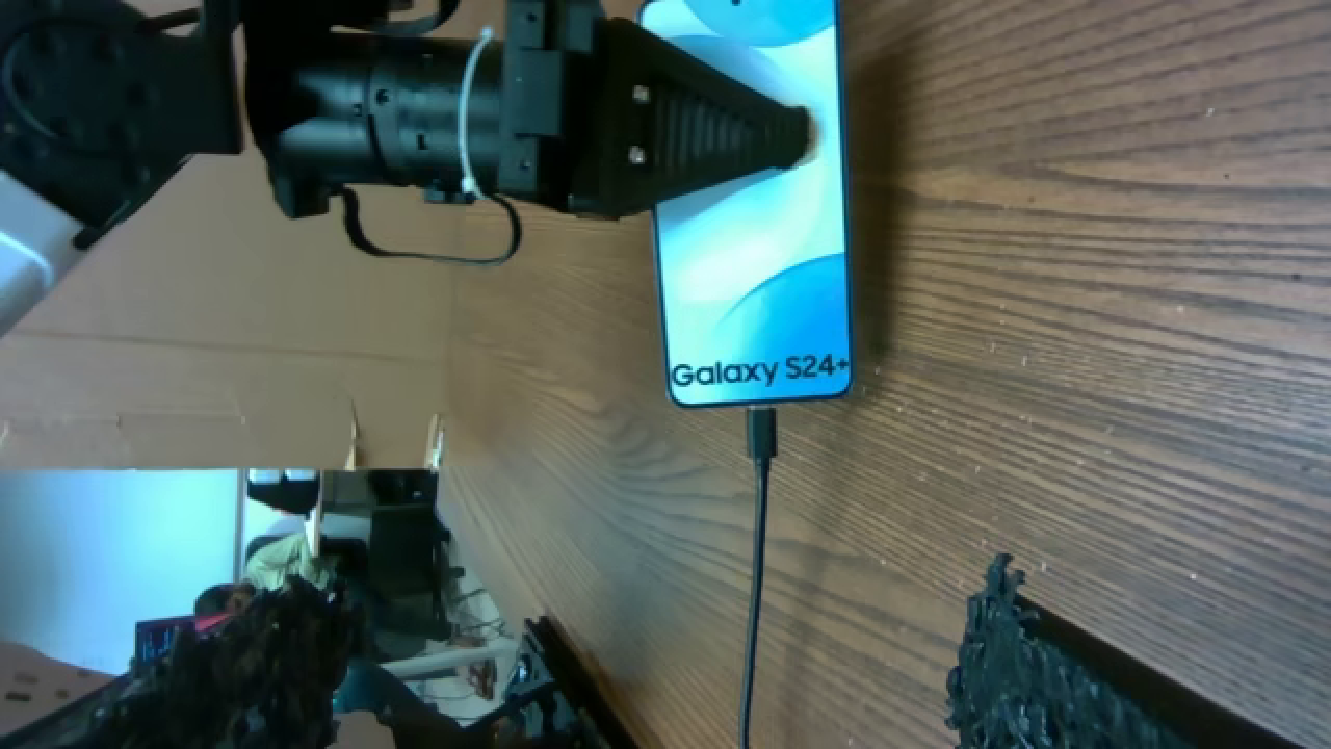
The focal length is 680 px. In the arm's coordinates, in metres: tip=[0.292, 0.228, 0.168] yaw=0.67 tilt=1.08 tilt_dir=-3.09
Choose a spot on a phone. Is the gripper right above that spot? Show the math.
Phone: pixel (755, 231)
Going straight down, the gripper lands at: (1183, 532)
Offset right in the picture ~ -0.110 m
Offset up in the picture ~ 0.105 m
Picture right, in the arm's axes = (cos(yaw), sin(yaw)) = (cos(0.67), sin(0.67)) = (0.784, 0.621)
Picture up, in the arm's axes = (-sin(yaw), cos(yaw)) = (-0.621, 0.784)
Move = offset right * picture right + offset up * picture up = -0.110 * (0.784, 0.621) + 0.105 * (-0.621, 0.784) = (-0.151, 0.014) m
Target = tip + move = (0.292, 0.228) + (-0.151, 0.014) = (0.141, 0.242) m
Length of the move = sqrt((-0.151)**2 + 0.014**2) = 0.152 m
Lined up (within 0.02 m)? 0.152 >= 0.02, so no
